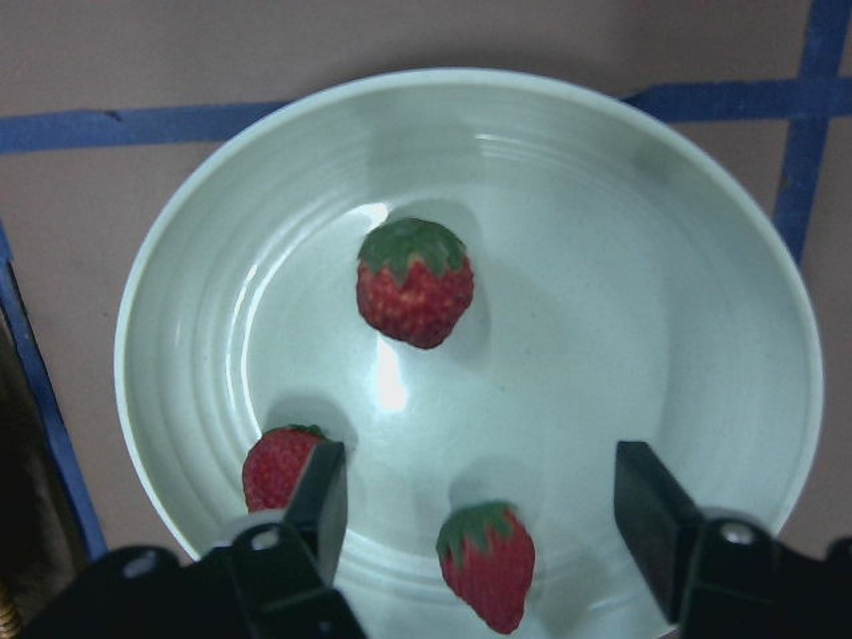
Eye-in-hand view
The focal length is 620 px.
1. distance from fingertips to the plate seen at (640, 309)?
Approx. 0.064 meters.
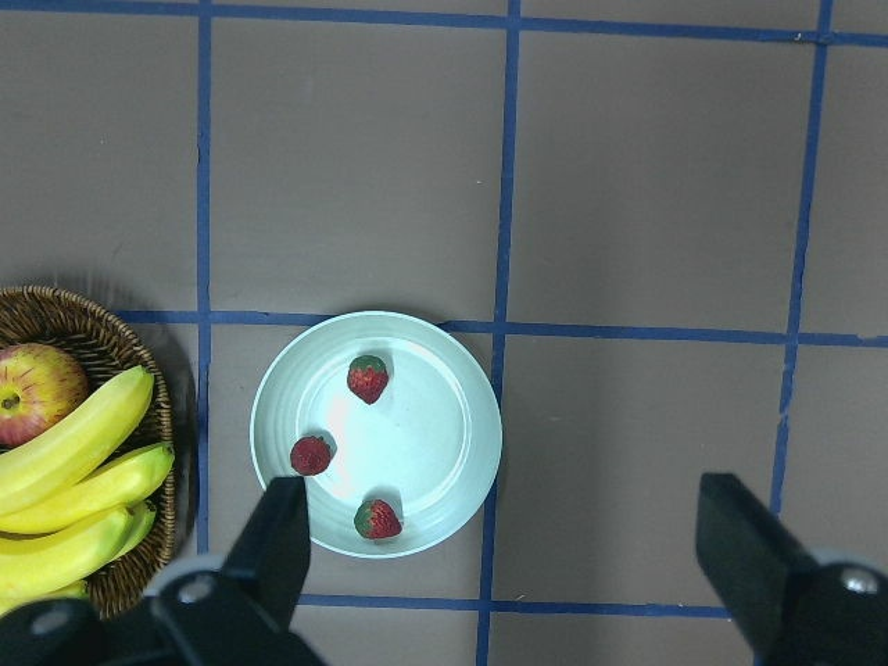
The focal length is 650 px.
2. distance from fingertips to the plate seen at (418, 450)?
Approx. 0.373 meters.
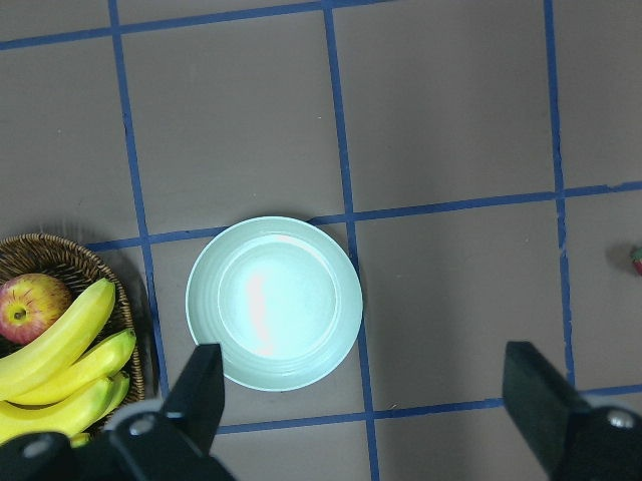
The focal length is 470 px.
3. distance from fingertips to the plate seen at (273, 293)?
Approx. 0.384 meters.
